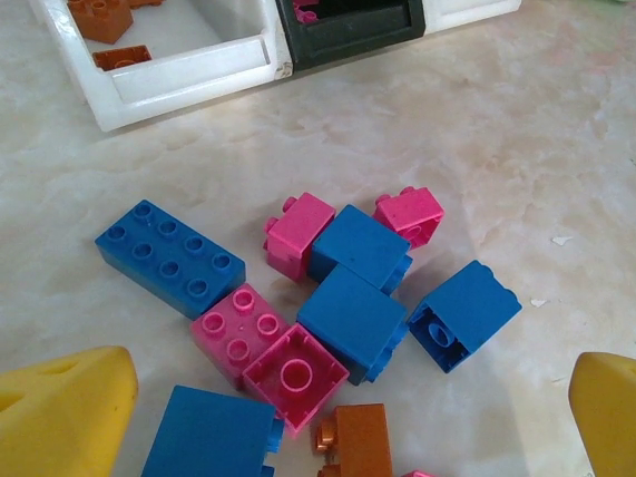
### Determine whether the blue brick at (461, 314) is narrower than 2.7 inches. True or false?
True.

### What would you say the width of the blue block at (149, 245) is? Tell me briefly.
That'd be about 1.3 inches.

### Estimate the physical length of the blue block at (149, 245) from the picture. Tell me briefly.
It comes to about 2.4 inches.

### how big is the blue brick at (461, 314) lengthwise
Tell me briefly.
It comes to about 1.9 inches.

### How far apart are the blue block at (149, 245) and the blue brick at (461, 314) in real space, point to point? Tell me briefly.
About 5.8 inches, straight-line.

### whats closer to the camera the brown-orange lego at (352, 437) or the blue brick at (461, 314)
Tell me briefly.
The brown-orange lego, by the look of it.

